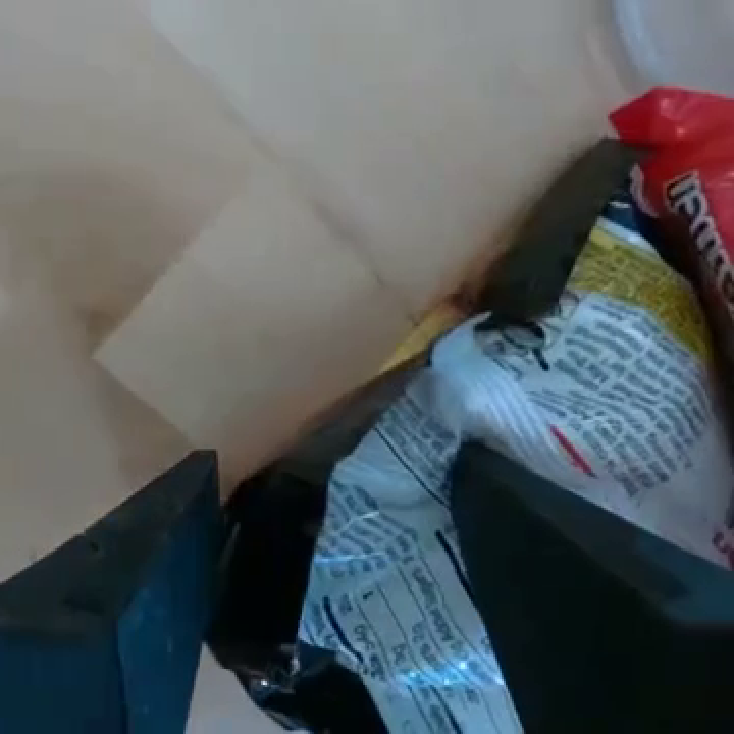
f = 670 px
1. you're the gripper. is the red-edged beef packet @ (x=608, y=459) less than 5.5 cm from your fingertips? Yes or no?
yes
